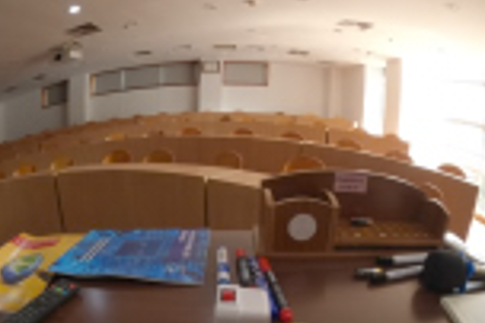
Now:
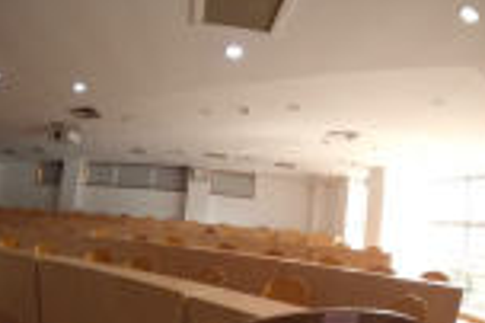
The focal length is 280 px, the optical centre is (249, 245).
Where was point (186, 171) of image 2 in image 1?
[196, 65]
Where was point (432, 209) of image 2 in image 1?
[451, 106]
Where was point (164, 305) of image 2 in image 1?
[184, 191]
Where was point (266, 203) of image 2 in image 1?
[281, 89]
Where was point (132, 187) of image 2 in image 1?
[141, 87]
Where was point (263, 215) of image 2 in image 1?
[279, 101]
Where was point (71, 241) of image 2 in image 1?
[86, 150]
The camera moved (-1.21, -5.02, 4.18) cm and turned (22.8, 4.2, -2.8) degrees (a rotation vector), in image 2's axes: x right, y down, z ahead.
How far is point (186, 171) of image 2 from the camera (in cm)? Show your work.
In image 1: (196, 65)
Lens distortion: too large to triangulate
Depth by eye: about 670.8 cm
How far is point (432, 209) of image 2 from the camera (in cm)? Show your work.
In image 1: (451, 106)
Lens distortion: too large to triangulate
Depth by eye: about 442.5 cm
